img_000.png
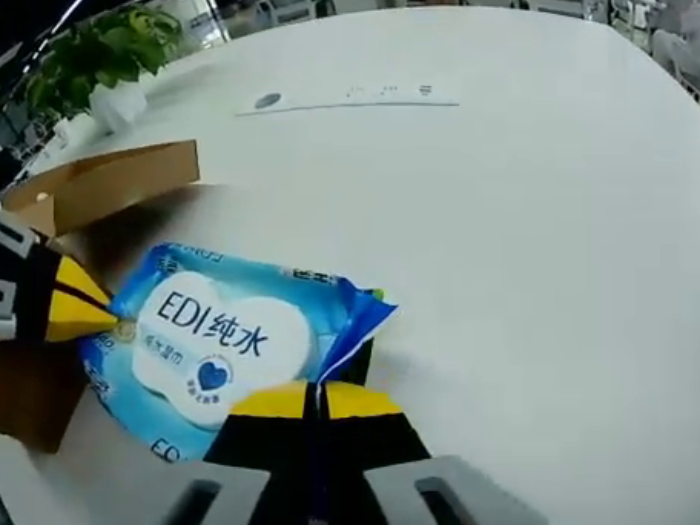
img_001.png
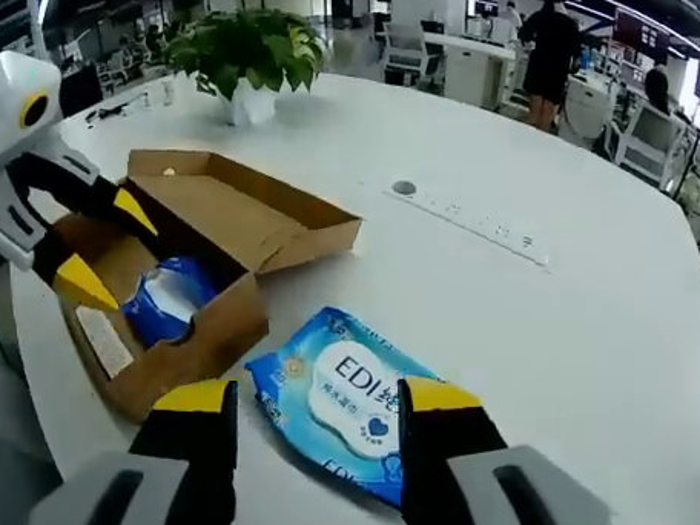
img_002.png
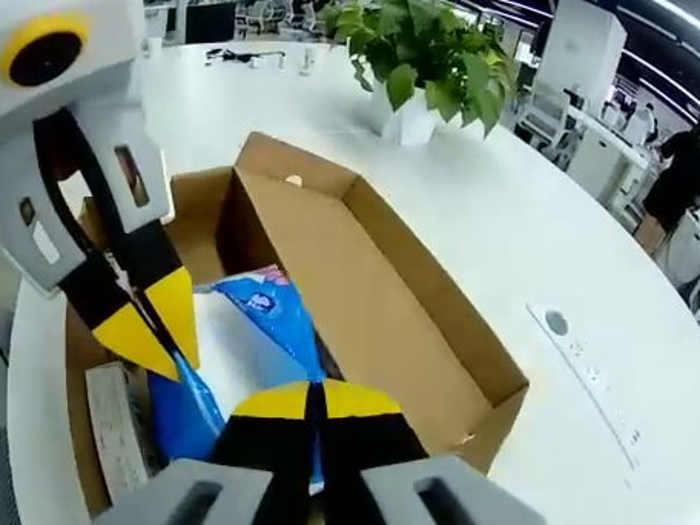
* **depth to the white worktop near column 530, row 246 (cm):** 46.1
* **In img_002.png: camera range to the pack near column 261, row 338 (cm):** 15.2
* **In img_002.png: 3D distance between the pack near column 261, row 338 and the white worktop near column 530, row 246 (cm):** 45.8
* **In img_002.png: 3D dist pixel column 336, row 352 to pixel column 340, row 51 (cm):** 158.2
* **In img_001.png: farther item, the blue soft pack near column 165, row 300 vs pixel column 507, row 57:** pixel column 507, row 57
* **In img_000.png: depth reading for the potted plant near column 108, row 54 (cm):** 40.7
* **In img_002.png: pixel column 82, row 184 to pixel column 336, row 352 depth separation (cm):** 16.4
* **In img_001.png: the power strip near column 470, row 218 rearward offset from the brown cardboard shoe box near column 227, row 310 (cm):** 21.4
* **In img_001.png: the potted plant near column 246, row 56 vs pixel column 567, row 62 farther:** pixel column 567, row 62
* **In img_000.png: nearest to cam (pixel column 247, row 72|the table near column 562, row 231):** table near column 562, row 231
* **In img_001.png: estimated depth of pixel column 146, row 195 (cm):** 34.1
